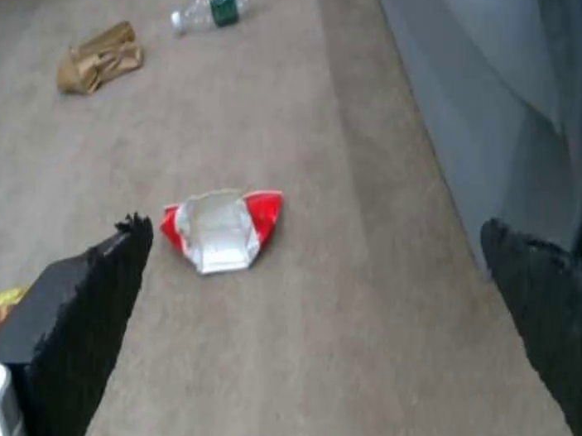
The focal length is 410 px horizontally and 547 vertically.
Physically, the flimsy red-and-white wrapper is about 135 millimeters in length.
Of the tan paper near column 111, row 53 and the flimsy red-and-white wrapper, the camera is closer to the flimsy red-and-white wrapper.
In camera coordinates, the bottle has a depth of 879 millimeters.
